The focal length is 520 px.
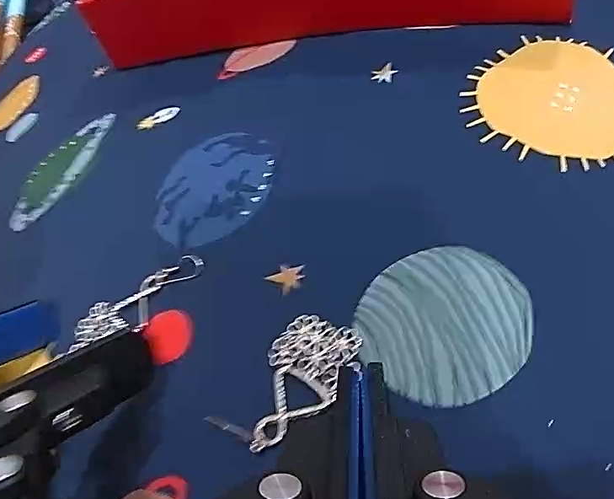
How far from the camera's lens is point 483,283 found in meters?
0.139

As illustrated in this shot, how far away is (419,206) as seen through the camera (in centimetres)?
16.1

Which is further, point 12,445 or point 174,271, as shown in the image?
point 174,271

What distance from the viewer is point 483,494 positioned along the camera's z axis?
0.072 m

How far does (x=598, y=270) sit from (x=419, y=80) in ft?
0.338

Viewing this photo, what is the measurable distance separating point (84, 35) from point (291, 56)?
0.686ft

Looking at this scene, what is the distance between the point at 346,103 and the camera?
198 millimetres

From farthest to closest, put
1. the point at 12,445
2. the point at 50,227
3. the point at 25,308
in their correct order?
the point at 50,227 → the point at 25,308 → the point at 12,445

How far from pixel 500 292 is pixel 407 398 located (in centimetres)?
3.9

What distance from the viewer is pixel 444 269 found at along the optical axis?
0.479ft

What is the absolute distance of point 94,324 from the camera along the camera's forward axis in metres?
0.177

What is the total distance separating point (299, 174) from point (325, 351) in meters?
0.069

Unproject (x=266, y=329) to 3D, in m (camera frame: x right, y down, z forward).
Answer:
(-0.012, 0.024, 0.154)

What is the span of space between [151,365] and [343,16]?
0.547ft

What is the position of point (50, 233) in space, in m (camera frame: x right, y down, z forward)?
(-0.117, -0.008, 0.216)

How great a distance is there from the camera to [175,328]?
0.165 m

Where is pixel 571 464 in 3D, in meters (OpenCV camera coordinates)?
(0.062, 0.052, 0.105)

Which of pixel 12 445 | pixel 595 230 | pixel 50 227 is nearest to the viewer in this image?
pixel 12 445

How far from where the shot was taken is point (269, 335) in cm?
15.3

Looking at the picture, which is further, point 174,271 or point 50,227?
point 50,227

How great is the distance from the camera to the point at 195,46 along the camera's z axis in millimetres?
252

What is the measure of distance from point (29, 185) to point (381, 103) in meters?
0.183

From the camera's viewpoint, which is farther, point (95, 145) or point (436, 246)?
point (95, 145)
